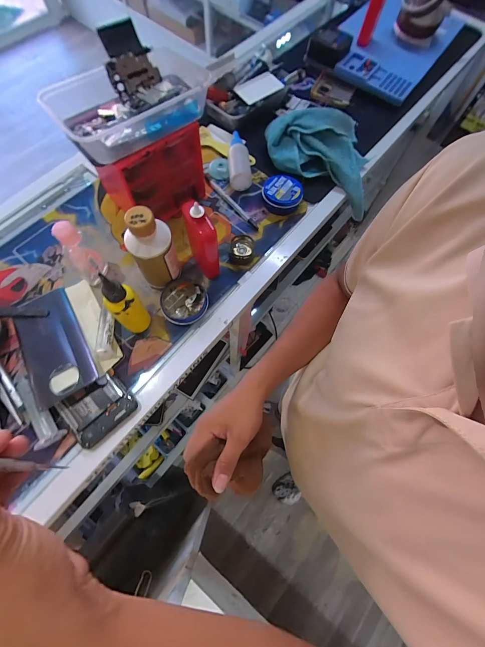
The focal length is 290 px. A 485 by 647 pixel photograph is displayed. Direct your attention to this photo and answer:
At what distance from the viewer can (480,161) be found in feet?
0.66

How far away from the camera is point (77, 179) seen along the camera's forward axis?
0.49 meters

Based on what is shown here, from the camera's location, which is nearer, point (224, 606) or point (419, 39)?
point (224, 606)

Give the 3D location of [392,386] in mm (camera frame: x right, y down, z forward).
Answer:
(115, 49, 221)

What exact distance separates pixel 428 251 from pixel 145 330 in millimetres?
329

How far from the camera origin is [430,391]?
0.19m

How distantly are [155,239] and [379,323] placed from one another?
9.99 inches

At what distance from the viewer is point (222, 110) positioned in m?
0.50

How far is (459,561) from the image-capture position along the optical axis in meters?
0.17

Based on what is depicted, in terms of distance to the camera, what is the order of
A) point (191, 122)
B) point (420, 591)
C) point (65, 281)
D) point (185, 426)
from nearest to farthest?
point (420, 591)
point (191, 122)
point (65, 281)
point (185, 426)

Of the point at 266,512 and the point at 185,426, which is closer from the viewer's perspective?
the point at 185,426

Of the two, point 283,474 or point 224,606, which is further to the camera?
point 283,474

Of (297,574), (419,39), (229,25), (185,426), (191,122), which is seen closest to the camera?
(191,122)

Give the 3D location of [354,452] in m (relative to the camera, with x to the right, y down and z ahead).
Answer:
(0.101, 0.115, 0.258)

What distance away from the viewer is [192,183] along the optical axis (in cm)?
44.7

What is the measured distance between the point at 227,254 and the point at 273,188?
0.436 feet

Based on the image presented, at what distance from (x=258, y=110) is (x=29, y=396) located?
0.57 metres

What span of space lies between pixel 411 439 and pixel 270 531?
4.167ft

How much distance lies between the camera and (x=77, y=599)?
7.19 inches

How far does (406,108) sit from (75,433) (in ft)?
2.54

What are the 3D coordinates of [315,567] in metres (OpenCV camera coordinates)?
(0.297, 0.993, 1.173)

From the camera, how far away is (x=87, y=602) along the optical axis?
0.19 metres

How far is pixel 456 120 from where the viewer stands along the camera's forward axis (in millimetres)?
1842
